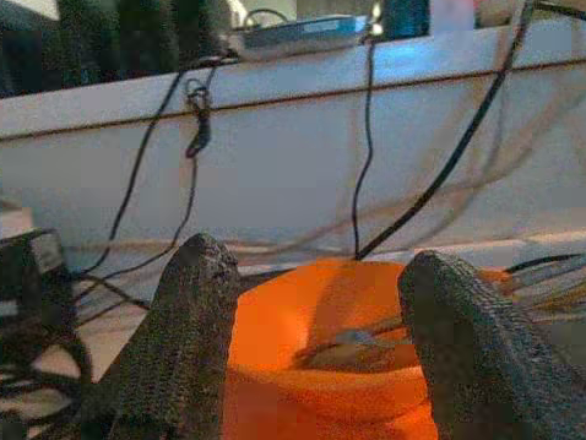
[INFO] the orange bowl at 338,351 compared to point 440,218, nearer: The orange bowl at 338,351
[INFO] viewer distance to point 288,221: 0.495 m
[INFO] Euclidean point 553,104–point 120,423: 0.490 m
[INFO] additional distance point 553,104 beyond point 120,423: 0.399 m
